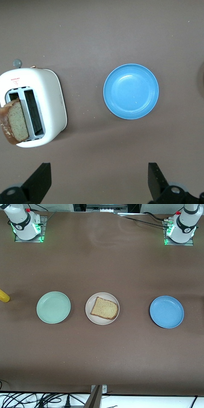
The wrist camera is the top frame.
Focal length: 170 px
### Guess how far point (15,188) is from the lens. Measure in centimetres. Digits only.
11.0

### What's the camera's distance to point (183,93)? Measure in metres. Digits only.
0.603

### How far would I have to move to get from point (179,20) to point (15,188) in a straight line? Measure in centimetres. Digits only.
66.4

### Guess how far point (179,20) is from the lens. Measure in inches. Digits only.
22.5

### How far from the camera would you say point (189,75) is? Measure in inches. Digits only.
23.4

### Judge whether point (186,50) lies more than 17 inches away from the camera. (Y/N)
Y

